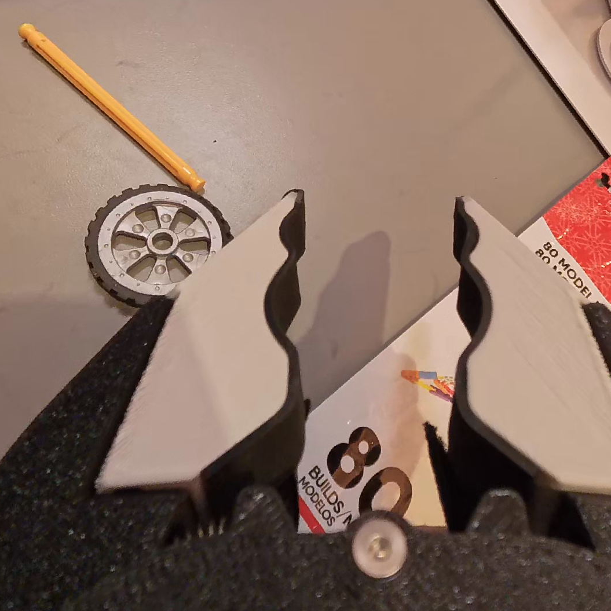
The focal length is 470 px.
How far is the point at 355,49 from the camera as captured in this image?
0.219m

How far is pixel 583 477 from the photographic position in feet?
0.197

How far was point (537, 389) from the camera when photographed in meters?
0.071

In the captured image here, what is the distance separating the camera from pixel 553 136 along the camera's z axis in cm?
23.2

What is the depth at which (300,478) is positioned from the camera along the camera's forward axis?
0.525 feet

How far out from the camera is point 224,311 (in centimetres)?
9.4

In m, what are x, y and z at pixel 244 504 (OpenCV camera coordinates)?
(-0.007, 0.024, 0.064)

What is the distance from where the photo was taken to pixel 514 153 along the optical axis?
22.3 centimetres

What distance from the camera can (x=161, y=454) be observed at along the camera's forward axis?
2.83 inches

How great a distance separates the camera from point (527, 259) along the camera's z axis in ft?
0.319
